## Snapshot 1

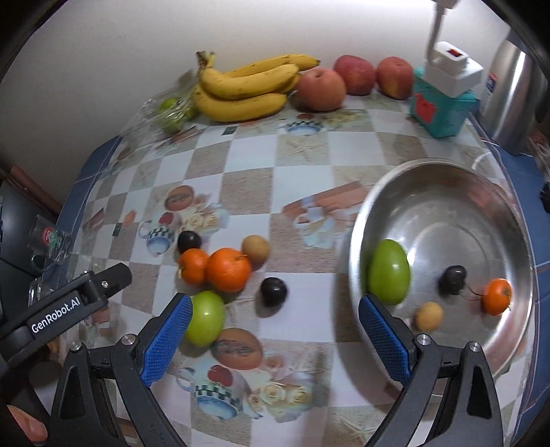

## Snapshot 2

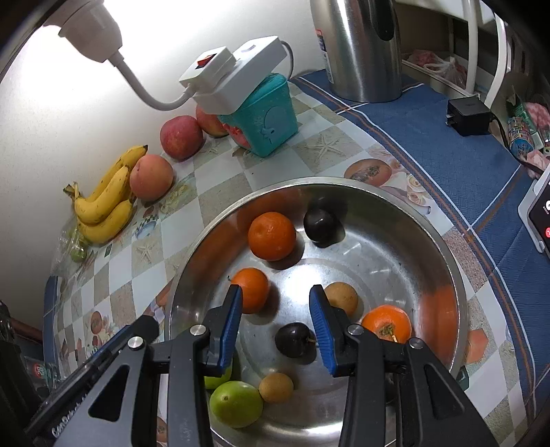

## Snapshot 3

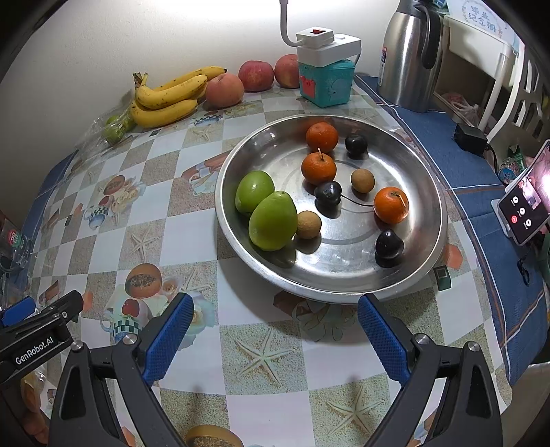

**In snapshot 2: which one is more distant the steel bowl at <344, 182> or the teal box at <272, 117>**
That would be the teal box.

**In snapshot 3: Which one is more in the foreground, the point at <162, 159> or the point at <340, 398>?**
Looks like the point at <340, 398>.

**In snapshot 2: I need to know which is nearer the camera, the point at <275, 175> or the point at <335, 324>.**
Closer: the point at <335, 324>

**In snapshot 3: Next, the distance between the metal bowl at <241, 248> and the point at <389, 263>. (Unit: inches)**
5.2 inches

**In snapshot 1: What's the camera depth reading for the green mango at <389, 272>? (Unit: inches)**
Around 5.5 inches.

